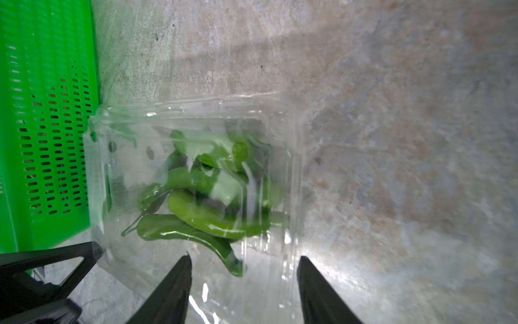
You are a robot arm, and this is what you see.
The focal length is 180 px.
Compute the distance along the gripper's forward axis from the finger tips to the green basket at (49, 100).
144 mm.
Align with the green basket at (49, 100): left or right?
Should be left.
